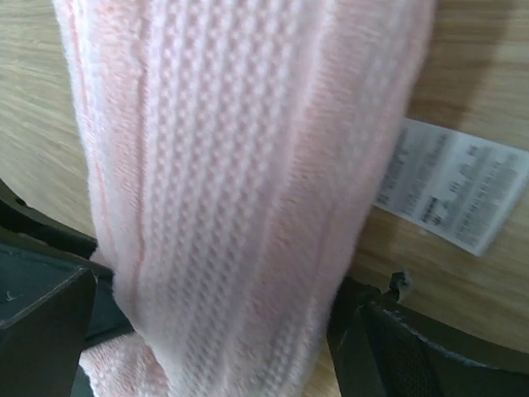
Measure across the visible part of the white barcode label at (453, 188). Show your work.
Actual size ≈ 2.9 cm
Opposite edges: (437, 234), (473, 136)
Size in the image = √((473 − 437)² + (234 − 136)²) = 104 px
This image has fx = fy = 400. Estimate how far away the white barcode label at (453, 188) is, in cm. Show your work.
Depth = focal length × actual size ÷ size in the image = 400 × 2.9 ÷ 104 = 11.2 cm
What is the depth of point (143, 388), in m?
0.156
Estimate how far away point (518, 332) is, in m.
0.109
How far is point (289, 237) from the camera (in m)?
0.114
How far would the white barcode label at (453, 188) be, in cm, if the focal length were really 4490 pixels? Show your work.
Depth = focal length × actual size ÷ size in the image = 4490 × 2.9 ÷ 104 = 125.2 cm
